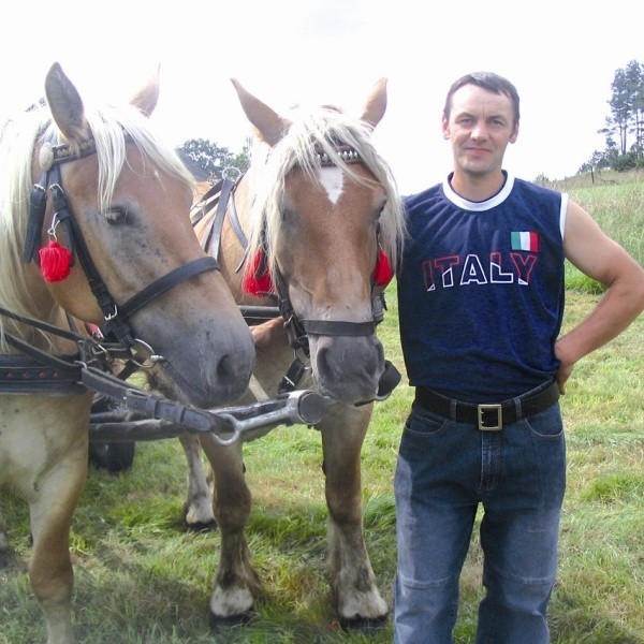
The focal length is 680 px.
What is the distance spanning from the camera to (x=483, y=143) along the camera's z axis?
207 cm

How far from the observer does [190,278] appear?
1.93 metres

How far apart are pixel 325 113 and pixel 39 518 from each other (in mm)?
1805

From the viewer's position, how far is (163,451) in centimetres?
499

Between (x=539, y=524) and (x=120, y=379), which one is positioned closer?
(x=539, y=524)

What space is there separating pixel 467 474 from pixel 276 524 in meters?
1.93

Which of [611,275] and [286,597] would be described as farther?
[286,597]

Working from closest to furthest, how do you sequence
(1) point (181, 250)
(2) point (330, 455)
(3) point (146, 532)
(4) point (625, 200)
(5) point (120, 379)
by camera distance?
(1) point (181, 250) < (5) point (120, 379) < (2) point (330, 455) < (3) point (146, 532) < (4) point (625, 200)

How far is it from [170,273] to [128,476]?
294cm

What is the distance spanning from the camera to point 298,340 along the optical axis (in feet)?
7.28

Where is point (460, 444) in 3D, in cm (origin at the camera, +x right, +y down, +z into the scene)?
(43, 38, 209)

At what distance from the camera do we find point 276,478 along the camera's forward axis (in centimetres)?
452

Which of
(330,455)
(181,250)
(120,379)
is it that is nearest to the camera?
(181,250)

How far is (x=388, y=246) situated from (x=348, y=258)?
200 mm

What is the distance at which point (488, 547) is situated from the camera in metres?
2.24

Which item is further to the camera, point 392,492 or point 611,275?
point 392,492

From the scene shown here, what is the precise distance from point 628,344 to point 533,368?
18.8 ft

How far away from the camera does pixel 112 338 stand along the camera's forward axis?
6.74 ft

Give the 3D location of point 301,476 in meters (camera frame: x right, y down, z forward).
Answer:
(-0.14, 1.04, 4.57)

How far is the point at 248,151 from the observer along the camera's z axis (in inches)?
103

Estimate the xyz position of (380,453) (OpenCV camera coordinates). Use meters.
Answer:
(0.41, 0.93, 4.78)

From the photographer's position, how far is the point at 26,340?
7.72 feet

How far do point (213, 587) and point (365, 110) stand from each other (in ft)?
7.45
